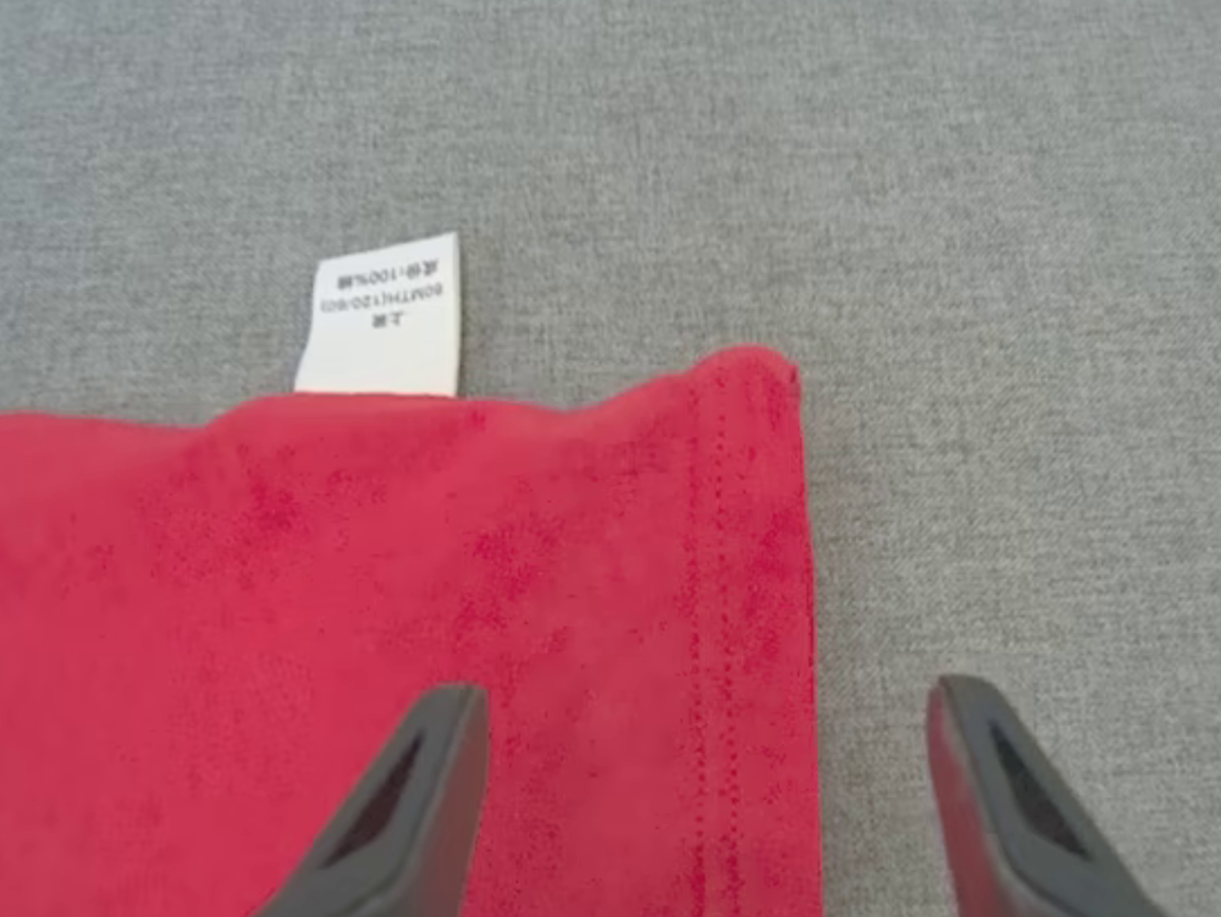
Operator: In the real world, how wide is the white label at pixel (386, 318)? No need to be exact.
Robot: ~26 mm
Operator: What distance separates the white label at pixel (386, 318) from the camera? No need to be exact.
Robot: ~191 mm
